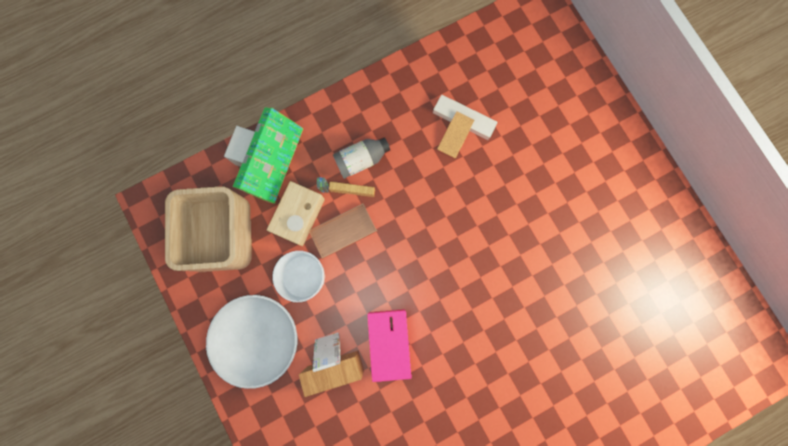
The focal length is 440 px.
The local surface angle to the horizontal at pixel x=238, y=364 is 34 deg.
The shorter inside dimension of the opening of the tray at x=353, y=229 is 5.6 cm.
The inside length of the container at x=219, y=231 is 12.5 cm.
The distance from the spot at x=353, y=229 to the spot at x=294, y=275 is 14.5 cm.
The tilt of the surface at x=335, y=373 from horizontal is 0 deg.
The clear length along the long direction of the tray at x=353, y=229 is 11.3 cm.
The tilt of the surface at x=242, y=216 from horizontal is 90 deg.
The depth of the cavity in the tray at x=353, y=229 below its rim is 0.9 cm.
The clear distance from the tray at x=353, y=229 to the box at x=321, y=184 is 5.2 cm.
